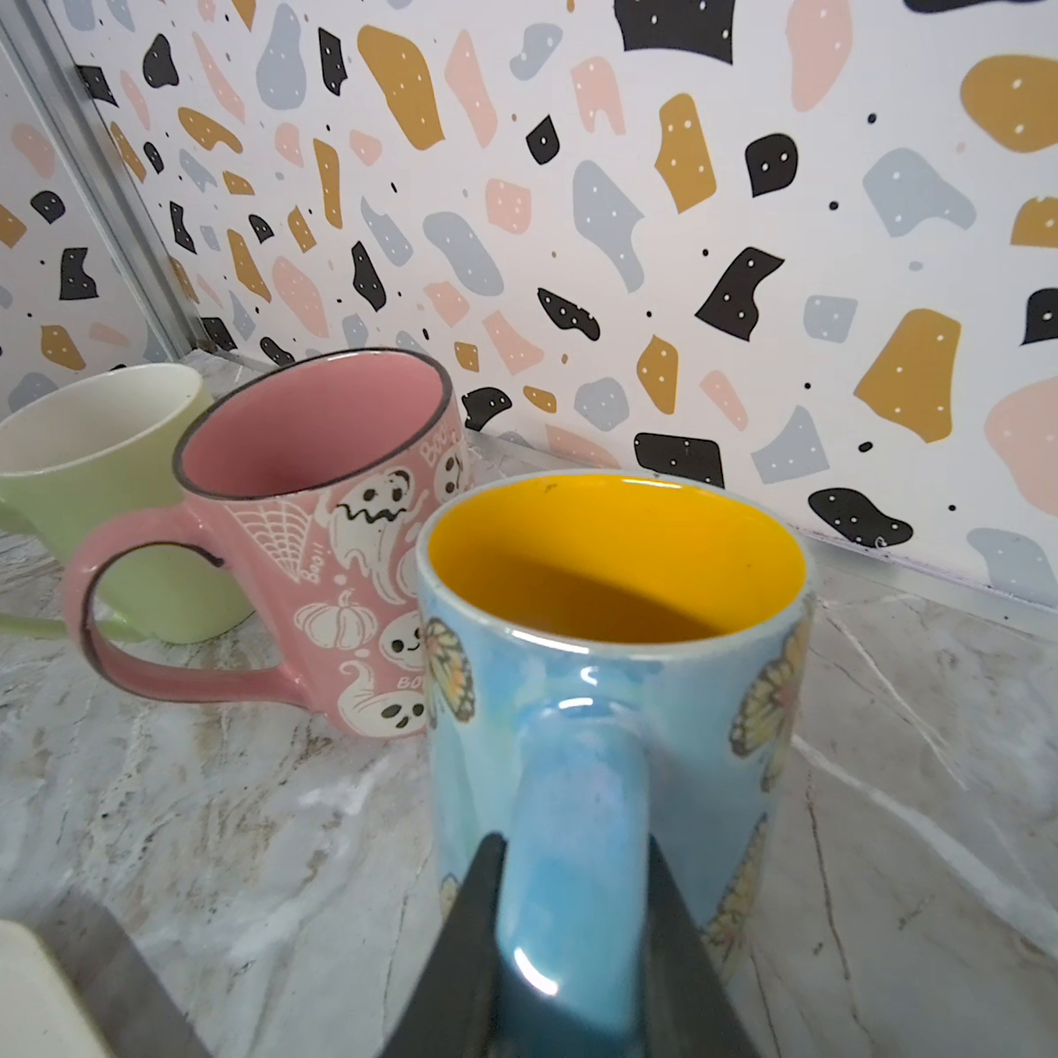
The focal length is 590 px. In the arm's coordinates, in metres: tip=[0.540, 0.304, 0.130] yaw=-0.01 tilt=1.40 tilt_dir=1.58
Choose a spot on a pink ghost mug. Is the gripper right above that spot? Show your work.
Pink ghost mug: pixel (321, 512)
Spot straight below the gripper: (560, 863)
Gap right in the picture ~ -0.065 m
Gap up in the picture ~ 0.087 m
Picture right, in the arm's axes = (cos(yaw), sin(yaw)) = (cos(-0.01), sin(-0.01)) = (1.000, -0.010)
Picture up, in the arm's axes = (-sin(yaw), cos(yaw)) = (0.010, 1.000)
Move = gap right * picture right + gap up * picture up = -0.065 * (1.000, -0.010) + 0.087 * (0.010, 1.000) = (-0.064, 0.088) m
Target = tip + move = (0.540, 0.304) + (-0.064, 0.088) = (0.476, 0.392) m
Distance to move = sqrt((-0.064)**2 + 0.088**2) = 0.109 m
Lined up (within 0.02 m)? 0.109 >= 0.02, so no
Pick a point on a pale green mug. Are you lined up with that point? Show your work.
Pale green mug: pixel (100, 459)
Spot straight below the gripper: (560, 863)
Gap right in the picture ~ -0.168 m
Gap up in the picture ~ 0.142 m
Picture right, in the arm's axes = (cos(yaw), sin(yaw)) = (cos(-0.01), sin(-0.01)) = (1.000, -0.010)
Picture up, in the arm's axes = (-sin(yaw), cos(yaw)) = (0.010, 1.000)
Move = gap right * picture right + gap up * picture up = -0.168 * (1.000, -0.010) + 0.142 * (0.010, 1.000) = (-0.167, 0.144) m
Target = tip + move = (0.540, 0.304) + (-0.167, 0.144) = (0.373, 0.448) m
Distance to move = sqrt((-0.167)**2 + 0.144**2) = 0.221 m
Lined up (within 0.02 m)? 0.221 >= 0.02, so no
